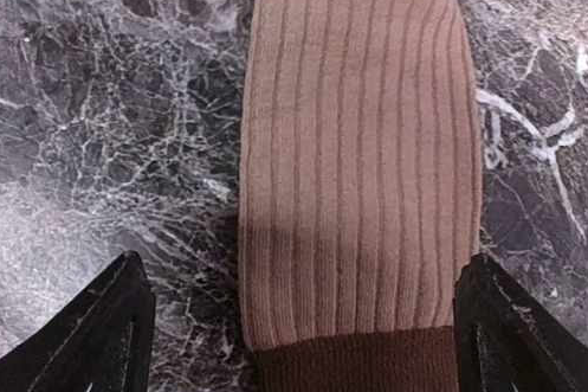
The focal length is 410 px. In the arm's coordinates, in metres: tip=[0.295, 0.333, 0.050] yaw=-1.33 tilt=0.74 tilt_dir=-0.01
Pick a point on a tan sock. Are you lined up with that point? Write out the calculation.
Tan sock: pixel (357, 124)
Spot straight below the gripper: (278, 253)
Gap right in the picture: about 0.026 m
Gap up in the picture: about 0.038 m
Picture right, in the arm's axes = (cos(yaw), sin(yaw)) = (cos(-1.33), sin(-1.33)) = (0.238, -0.971)
Picture up, in the arm's axes = (-sin(yaw), cos(yaw)) = (0.971, 0.238)
Move = gap right * picture right + gap up * picture up = 0.026 * (0.238, -0.971) + 0.038 * (0.971, 0.238) = (0.043, -0.016) m
Goal = tip + move = (0.295, 0.333) + (0.043, -0.016) = (0.338, 0.317) m
Distance to move = sqrt(0.043^2 + (-0.016)^2) = 0.046 m
Lined up (within 0.02 m)? 0.046 >= 0.02, so no
